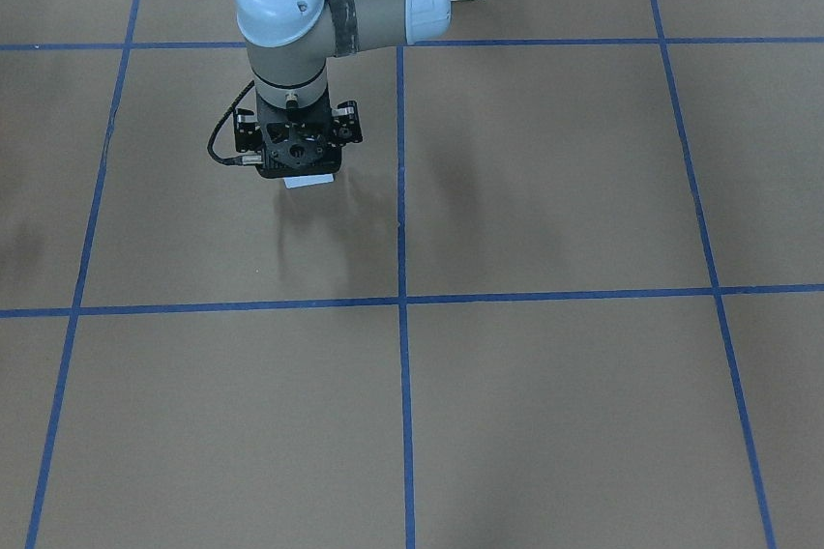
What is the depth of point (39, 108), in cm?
92.4
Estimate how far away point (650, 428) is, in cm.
78.3
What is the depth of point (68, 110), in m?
0.923
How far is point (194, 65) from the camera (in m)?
0.964
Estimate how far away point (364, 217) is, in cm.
88.0
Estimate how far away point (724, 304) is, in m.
0.850
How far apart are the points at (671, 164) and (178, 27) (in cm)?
74.4
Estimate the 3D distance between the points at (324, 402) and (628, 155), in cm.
52.3
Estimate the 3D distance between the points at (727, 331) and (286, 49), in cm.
62.4
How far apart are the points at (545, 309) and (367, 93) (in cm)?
40.0
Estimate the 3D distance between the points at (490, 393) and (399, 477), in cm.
14.1
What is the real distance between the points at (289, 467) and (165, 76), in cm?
57.3
